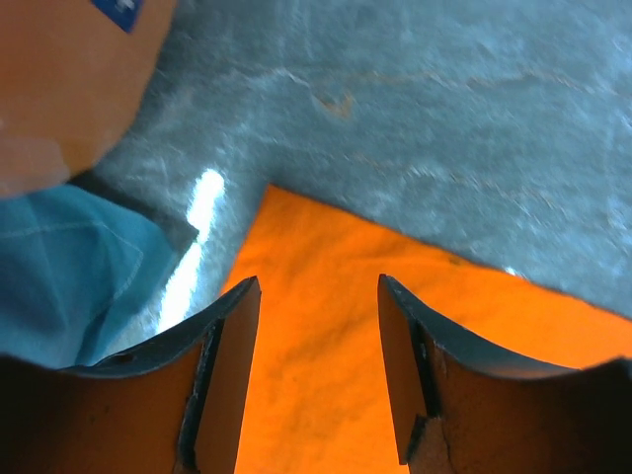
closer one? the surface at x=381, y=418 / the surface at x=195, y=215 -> The surface at x=195, y=215.
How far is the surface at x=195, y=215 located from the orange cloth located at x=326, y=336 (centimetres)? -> 9.4 cm.
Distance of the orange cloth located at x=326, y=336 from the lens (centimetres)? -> 21.2 cm.
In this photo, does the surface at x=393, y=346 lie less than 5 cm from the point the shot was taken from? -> No.
